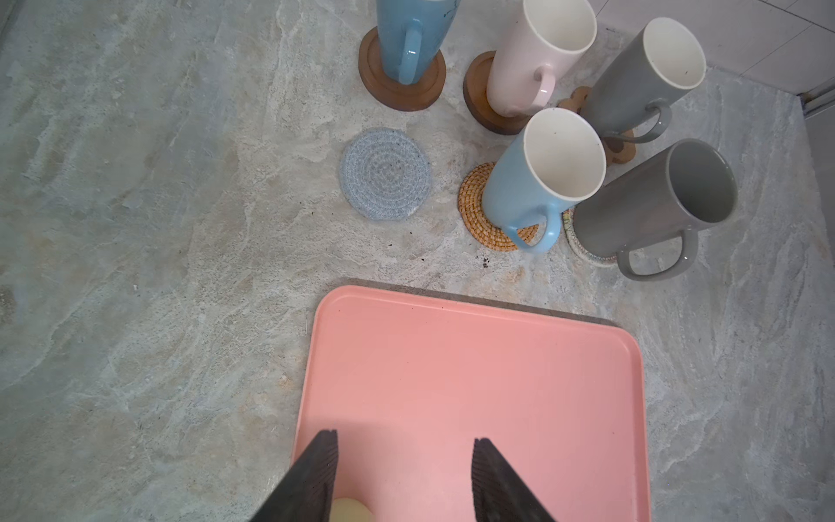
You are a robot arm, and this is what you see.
The tray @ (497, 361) sideways from the fingers: how far? (in cm) Roughly is fine. Answer: Right: 11 cm.
I'd like the distance from the camera to the tray. (in cm) Roughly is fine. Answer: 33 cm.
For the next grasp on the grey-blue coaster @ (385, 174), shift left or shift right? Answer: Left.
